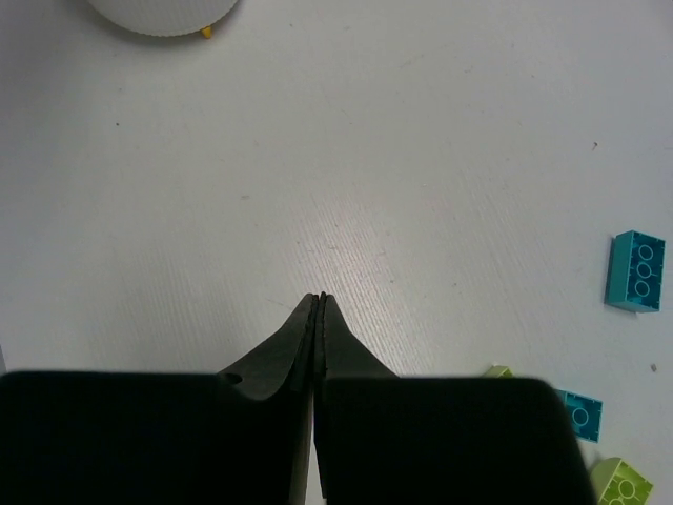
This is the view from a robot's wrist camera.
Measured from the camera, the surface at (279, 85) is 14 inches away.
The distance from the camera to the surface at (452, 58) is 15 inches.
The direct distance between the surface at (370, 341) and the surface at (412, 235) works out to 4 inches.
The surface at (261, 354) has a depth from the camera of 4 inches.
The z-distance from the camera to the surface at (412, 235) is 14 inches.
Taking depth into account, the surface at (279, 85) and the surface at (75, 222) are 8 inches apart.
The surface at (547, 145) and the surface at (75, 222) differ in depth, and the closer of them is the surface at (75, 222).
